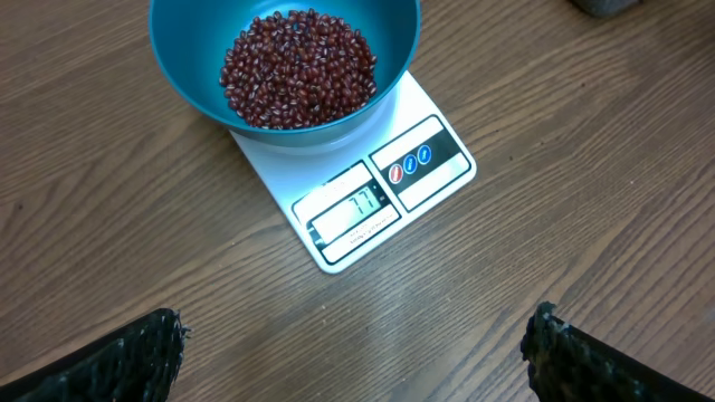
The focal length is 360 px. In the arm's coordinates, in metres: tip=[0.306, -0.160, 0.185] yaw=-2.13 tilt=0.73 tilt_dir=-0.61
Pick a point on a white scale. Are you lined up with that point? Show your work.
White scale: at (353, 185)
Going straight down, the gripper lands at: (347, 312)
Error right in the picture ≈ 0.004 m
Error up in the picture ≈ 0.096 m
Picture right, in the arm's axes = (cos(yaw), sin(yaw)) = (cos(-2.13), sin(-2.13)) = (-0.531, -0.848)
Picture up, in the arm's axes = (-sin(yaw), cos(yaw)) = (0.848, -0.531)
Move = error right * picture right + error up * picture up = 0.004 * (-0.531, -0.848) + 0.096 * (0.848, -0.531) = (0.079, -0.054) m
Target = tip + move = (0.306, -0.160) + (0.079, -0.054) = (0.385, -0.214) m
Length of the move = sqrt(0.079^2 + (-0.054)^2) = 0.096 m
Lined up (within 0.02 m)? 0.096 >= 0.02, so no
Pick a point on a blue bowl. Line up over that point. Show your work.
Blue bowl: at (194, 27)
Going straight down, the gripper lands at: (347, 312)
Error right in the picture ≈ -0.110 m
Error up in the picture ≈ 0.192 m
Picture right, in the arm's axes = (cos(yaw), sin(yaw)) = (cos(-2.13), sin(-2.13)) = (-0.531, -0.848)
Picture up, in the arm's axes = (-sin(yaw), cos(yaw)) = (0.848, -0.531)
Move = error right * picture right + error up * picture up = -0.110 * (-0.531, -0.848) + 0.192 * (0.848, -0.531) = (0.221, -0.009) m
Target = tip + move = (0.306, -0.160) + (0.221, -0.009) = (0.527, -0.169) m
Length of the move = sqrt(0.221^2 + (-0.009)^2) = 0.221 m
Lined up before the move (within 0.02 m)? 0.221 >= 0.02, so no
